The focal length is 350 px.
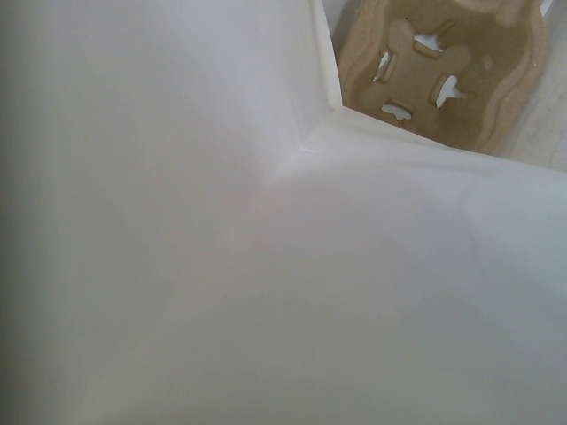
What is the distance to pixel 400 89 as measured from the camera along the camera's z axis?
0.770 feet

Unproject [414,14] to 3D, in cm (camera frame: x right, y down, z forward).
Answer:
(8.4, -13.0, 22.1)

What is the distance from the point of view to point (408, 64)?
0.755 feet

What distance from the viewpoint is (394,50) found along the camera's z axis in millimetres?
228

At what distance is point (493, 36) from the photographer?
22.1 centimetres

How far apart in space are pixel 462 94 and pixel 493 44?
34 mm

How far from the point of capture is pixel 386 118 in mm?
239

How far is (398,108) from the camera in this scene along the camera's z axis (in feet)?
0.78

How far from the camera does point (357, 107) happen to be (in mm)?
239

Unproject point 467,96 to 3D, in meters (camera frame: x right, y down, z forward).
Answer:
(0.122, -0.080, 0.229)

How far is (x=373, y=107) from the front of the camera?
0.781ft

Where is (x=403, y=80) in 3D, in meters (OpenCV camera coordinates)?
(0.081, -0.092, 0.233)

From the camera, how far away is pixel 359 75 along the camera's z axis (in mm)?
232

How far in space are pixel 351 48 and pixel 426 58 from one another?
5.1cm
